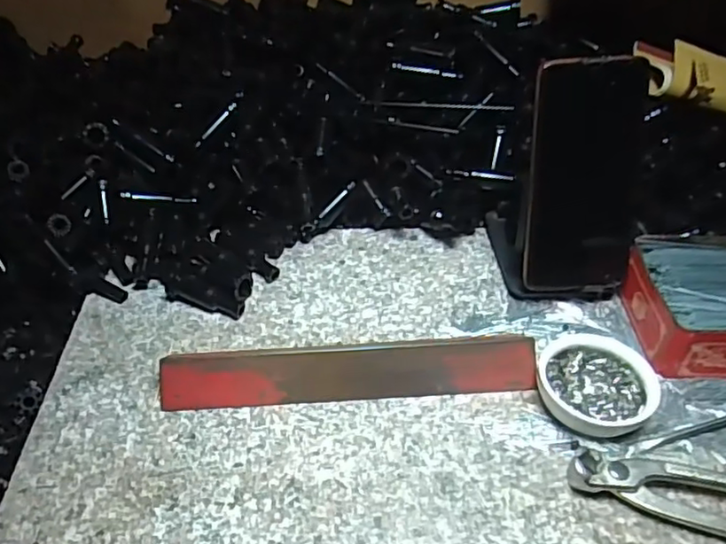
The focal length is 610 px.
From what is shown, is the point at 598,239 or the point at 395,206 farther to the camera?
the point at 395,206

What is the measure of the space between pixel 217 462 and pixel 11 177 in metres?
0.334

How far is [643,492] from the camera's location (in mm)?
378

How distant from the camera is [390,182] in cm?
56.5

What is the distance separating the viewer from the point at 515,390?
43.9 cm

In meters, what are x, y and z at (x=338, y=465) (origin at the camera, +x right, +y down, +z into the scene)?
(-0.016, 0.123, 0.389)

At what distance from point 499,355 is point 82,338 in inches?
12.42

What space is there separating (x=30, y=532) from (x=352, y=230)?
0.350 metres

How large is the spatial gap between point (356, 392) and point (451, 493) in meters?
0.092

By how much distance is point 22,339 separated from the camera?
471 millimetres

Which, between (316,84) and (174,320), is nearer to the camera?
(174,320)

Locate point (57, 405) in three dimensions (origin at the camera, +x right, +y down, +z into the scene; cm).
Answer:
(-21.7, 9.5, 41.3)

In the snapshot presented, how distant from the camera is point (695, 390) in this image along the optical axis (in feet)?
1.457

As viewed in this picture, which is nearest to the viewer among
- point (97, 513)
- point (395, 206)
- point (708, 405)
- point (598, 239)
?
point (97, 513)

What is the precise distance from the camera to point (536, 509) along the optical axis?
37.5 cm

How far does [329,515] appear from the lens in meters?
0.365

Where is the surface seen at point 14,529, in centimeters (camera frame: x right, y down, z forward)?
(-20.9, 15.5, 34.8)

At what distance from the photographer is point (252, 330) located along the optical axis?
47.2 cm

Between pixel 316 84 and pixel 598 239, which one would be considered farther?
pixel 316 84

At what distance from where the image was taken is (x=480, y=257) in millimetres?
546

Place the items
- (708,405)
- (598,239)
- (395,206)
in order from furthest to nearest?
1. (395,206)
2. (598,239)
3. (708,405)

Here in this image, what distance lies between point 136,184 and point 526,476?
0.395m
